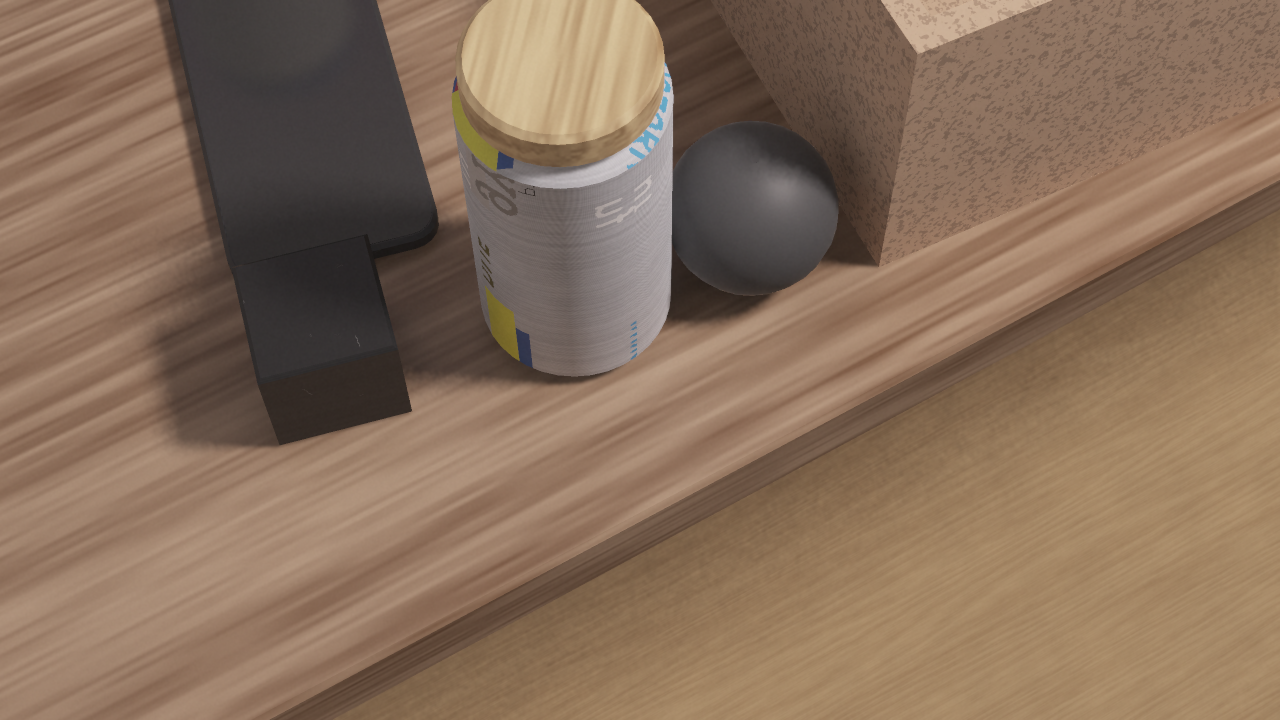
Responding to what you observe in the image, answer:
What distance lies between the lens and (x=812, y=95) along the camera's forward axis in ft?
2.295

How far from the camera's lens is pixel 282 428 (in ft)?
2.178

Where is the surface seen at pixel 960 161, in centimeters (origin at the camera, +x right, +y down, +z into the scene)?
(10.5, -6.5, 66.8)

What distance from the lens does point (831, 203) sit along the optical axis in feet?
2.196

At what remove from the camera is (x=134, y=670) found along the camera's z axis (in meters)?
0.637

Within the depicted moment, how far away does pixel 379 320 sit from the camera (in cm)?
64.5

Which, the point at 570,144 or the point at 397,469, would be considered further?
the point at 397,469

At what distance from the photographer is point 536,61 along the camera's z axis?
578 millimetres

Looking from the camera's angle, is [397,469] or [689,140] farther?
[689,140]

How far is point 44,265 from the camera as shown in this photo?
70.9 centimetres

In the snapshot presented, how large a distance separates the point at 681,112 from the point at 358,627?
22.3cm

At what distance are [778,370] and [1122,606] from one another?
101.6 centimetres

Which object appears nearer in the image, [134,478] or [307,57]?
[134,478]

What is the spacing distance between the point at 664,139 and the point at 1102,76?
162 mm

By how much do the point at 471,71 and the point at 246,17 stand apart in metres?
0.204

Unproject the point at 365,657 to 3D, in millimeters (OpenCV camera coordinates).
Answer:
(-86, 93, 639)

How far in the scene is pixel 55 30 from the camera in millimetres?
758
